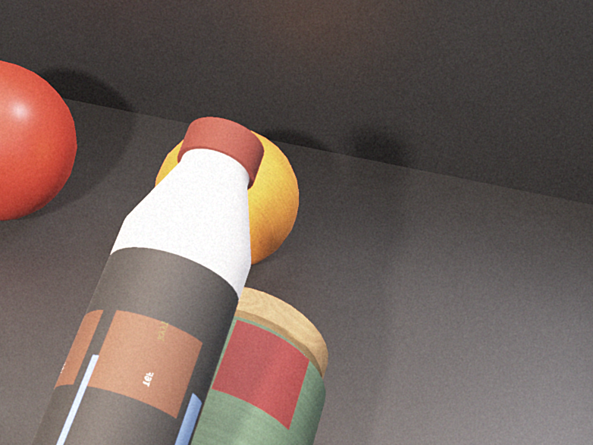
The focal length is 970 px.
Which lies at the greater depth: the bottle seen at x=161, y=305 or the spot at pixel x=553, y=104? Use a full sentence.
Answer:
For the bottle seen at x=161, y=305 versus the spot at pixel x=553, y=104, the deeper object is the spot at pixel x=553, y=104.
What's the 3D distance the spot at pixel x=553, y=104 to the bottle seen at x=161, y=305? (Unit: inches) Use a full sentence.
Answer:
In the real scene, the spot at pixel x=553, y=104 and the bottle seen at x=161, y=305 are separated by 11.2 in, point to point.
So how far is the spot at pixel x=135, y=194 from the spot at pixel x=208, y=408? (Unit: inches) Use a full sentence.
Answer:
The distance of the spot at pixel x=135, y=194 from the spot at pixel x=208, y=408 is about 8.8 in.
How far into the scene is the spot at pixel x=208, y=408, counting from the camera? (Unit: inches) Use a full sentence.
Answer:
The distance from the camera to the spot at pixel x=208, y=408 is 13.6 in.
The spot at pixel x=46, y=17 farther than the spot at pixel x=231, y=261 by? (Unit: inches) Use a full sentence.
Answer:
The front-to-back separation from the spot at pixel x=231, y=261 back to the spot at pixel x=46, y=17 is 9.0 in.
How far is the spot at pixel x=358, y=374 from where the picture was taken? (Unit: inches) Use a full sentence.
Answer:
The spot at pixel x=358, y=374 is at a depth of 18.5 in.
